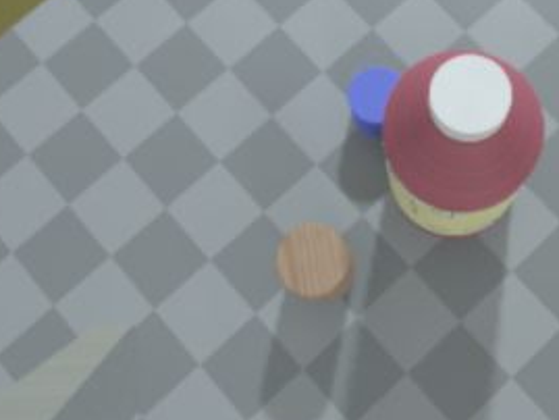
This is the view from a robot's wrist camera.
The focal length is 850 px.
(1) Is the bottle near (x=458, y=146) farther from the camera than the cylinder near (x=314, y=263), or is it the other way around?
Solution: the cylinder
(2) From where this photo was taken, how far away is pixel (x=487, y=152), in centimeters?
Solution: 32.2 centimeters
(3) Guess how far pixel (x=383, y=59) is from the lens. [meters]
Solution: 0.476 meters
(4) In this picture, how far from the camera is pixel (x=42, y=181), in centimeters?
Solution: 49.5 centimeters
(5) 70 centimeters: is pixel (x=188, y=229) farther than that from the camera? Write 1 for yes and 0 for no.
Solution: 0
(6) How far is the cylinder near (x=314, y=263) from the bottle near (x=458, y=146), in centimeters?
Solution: 11.6 centimeters
